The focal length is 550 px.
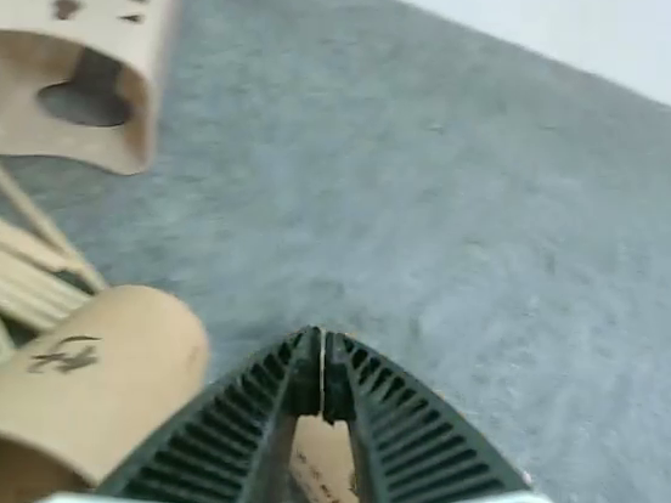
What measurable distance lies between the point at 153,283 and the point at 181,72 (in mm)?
138

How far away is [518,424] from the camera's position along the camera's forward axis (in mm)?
273

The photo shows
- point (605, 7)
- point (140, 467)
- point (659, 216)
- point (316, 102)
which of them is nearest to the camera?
point (140, 467)

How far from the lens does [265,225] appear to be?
28.7 centimetres

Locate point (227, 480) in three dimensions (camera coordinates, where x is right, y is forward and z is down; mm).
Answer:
(-16, 84, 34)

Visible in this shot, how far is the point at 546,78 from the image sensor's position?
43.3cm

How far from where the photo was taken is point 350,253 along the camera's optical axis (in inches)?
11.58

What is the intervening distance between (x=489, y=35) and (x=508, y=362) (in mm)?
281

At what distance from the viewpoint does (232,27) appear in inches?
13.98

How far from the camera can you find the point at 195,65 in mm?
329

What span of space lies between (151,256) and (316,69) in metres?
0.17

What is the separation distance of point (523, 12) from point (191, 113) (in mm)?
305

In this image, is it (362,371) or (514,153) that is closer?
(362,371)

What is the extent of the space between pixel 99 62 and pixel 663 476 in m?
0.38

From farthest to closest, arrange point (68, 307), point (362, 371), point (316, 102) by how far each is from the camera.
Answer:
point (316, 102)
point (68, 307)
point (362, 371)

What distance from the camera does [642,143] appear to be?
42.8 cm

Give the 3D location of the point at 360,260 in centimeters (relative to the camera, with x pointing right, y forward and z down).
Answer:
(1.3, 29.4, 0.5)

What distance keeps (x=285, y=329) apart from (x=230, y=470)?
17.4cm

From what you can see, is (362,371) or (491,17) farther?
(491,17)

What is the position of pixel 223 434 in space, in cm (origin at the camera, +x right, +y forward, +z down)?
(-1.9, 9.4, 3.1)

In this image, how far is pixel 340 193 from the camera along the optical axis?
0.31 meters

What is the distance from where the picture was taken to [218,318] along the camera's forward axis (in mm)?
255

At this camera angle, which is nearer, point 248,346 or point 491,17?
point 248,346
